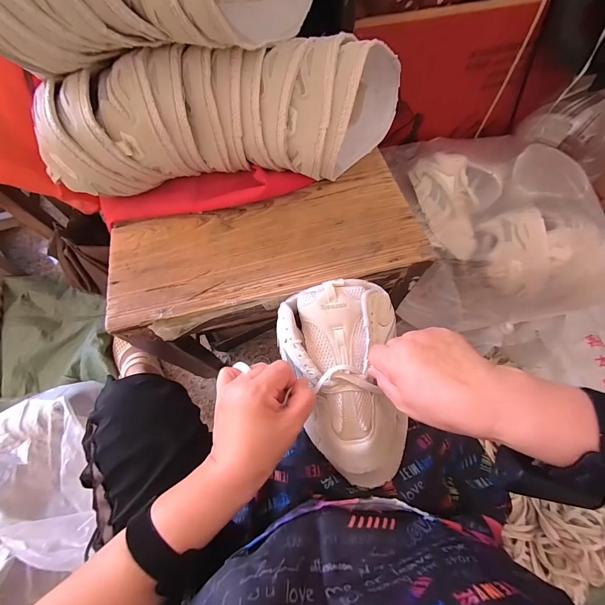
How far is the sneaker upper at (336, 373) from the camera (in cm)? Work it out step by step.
Edge pixels: (335, 280), (360, 488)
Actual span ≈ 24.1 cm
Span in pixels = √((360 − 335)² + (488 − 280)²) = 209 px
Focal length ≈ 310 px
Depth = focal length × actual span ÷ span in pixels = 310 × 24.1 ÷ 209 = 35.7 cm
